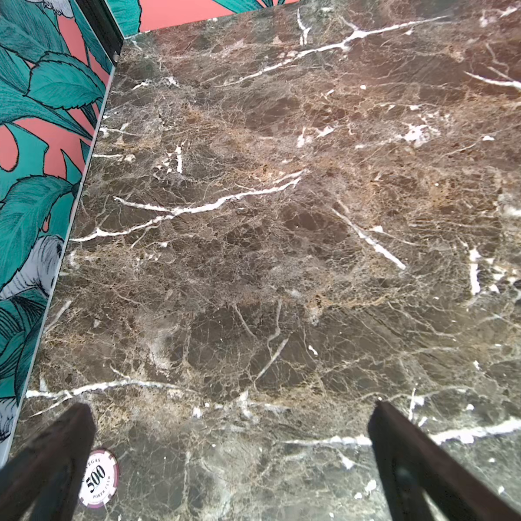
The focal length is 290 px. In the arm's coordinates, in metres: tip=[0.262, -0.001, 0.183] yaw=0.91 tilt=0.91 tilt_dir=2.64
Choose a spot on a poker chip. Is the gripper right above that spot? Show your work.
Poker chip: at (98, 478)
Going straight down, the gripper lands at: (269, 403)
Gap right in the picture ≈ -0.151 m
Gap up in the picture ≈ -0.057 m
Picture right, in the arm's axes = (cos(yaw), sin(yaw)) = (cos(0.91), sin(0.91)) = (0.614, 0.790)
Picture up, in the arm's axes = (-sin(yaw), cos(yaw)) = (-0.790, 0.614)
Move = gap right × picture right + gap up × picture up = -0.151 × (0.614, 0.790) + (-0.057) × (-0.790, 0.614) = (-0.048, -0.154) m
Goal = tip + move = (0.262, -0.001) + (-0.048, -0.154) = (0.214, -0.155) m
Length of the move = √((-0.048)² + (-0.154)²) = 0.161 m
Lined up (within 0.02 m)? 0.161 ≥ 0.02, so no
